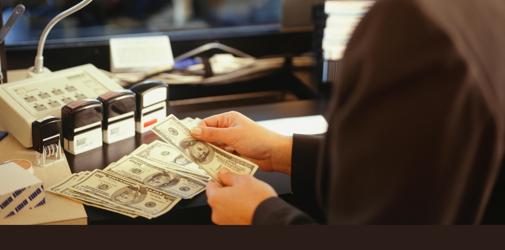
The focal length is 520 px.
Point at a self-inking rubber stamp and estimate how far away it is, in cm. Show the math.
Position in the image: (82, 125)
Opposite edges: (77, 154), (87, 98)
Size in pixels = √((87 − 77)² + (154 − 98)²) = 57 px
Physical size ≈ 9.1 cm
Depth = focal length × physical size / size in pixels = 520 × 9.1 / 57 = 83.0 cm
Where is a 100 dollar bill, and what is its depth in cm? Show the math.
Position in the image: (125, 194)
Opposite edges: (77, 181), (173, 206)
Size in pixels = √((173 − 77)² + (206 − 181)²) = 99 px
Physical size ≈ 14.4 cm
Depth = focal length × physical size / size in pixels = 520 × 14.4 / 99 = 75.6 cm
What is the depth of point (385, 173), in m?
0.523
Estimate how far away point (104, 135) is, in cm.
89.8
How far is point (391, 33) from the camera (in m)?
0.501
